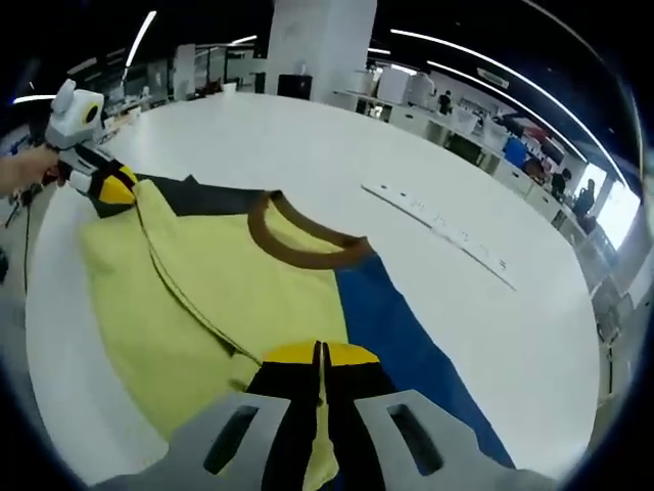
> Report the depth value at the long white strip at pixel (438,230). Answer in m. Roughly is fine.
0.27
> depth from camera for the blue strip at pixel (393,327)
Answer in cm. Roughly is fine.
16
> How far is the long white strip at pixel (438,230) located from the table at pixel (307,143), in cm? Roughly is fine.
32
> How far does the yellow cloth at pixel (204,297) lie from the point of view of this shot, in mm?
153
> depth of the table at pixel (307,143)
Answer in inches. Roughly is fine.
17
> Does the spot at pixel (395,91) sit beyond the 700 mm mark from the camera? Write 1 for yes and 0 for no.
1
